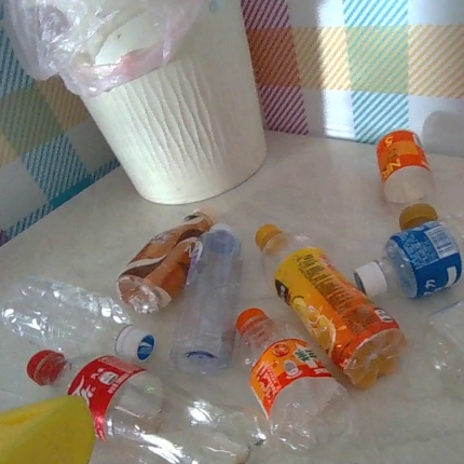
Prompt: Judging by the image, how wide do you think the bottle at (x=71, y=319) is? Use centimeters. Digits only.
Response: 6.7

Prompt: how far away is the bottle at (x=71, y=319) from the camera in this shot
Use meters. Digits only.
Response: 0.428

